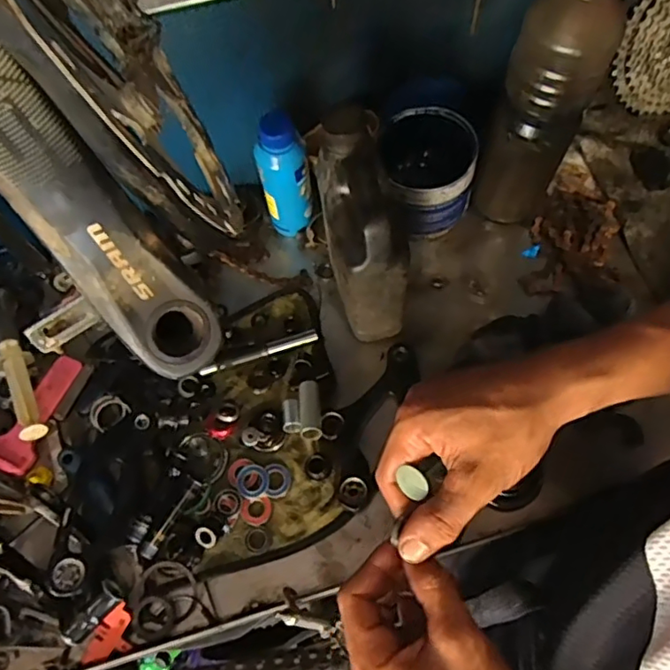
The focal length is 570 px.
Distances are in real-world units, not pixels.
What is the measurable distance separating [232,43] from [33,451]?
42.3cm

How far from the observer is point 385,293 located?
477mm

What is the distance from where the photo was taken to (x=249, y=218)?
63.4cm

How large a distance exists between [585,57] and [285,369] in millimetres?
366

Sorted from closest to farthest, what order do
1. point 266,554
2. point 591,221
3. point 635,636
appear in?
1. point 635,636
2. point 266,554
3. point 591,221

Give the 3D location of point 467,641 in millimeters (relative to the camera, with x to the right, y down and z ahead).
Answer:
(71, 164, 305)

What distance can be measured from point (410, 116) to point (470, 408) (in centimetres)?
37.4

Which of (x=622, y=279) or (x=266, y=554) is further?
(x=622, y=279)

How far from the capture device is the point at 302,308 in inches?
23.51

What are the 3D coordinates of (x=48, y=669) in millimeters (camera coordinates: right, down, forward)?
(-237, 277, 471)

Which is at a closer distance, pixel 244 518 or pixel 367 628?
pixel 367 628

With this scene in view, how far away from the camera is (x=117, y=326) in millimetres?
274

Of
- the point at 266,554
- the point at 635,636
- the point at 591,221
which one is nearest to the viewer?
the point at 635,636

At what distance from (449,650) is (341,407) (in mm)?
268

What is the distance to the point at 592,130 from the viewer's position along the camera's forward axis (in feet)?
2.167

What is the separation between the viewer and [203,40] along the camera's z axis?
1.686ft

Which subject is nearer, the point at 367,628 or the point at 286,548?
the point at 367,628

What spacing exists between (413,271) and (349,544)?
0.284m

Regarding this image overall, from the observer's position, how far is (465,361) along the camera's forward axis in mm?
533

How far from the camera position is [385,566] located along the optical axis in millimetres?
349

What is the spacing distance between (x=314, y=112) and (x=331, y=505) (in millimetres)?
390

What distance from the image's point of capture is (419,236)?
0.614 m

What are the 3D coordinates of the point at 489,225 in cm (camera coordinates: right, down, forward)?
(17.0, -12.0, 62.8)
